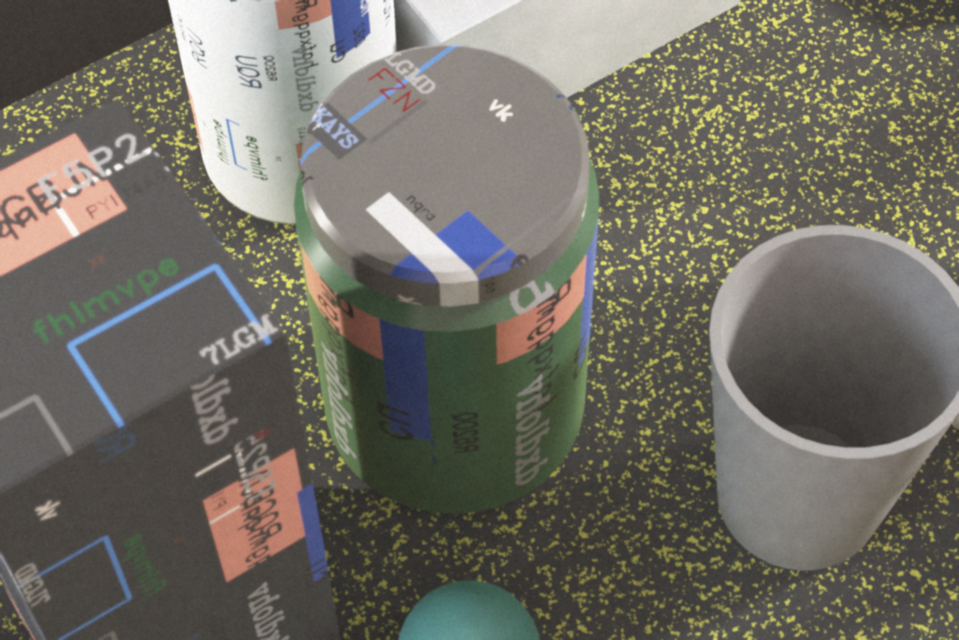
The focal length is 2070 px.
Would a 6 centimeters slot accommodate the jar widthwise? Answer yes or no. no
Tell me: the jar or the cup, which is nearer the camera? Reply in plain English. It looks like the jar is nearer.
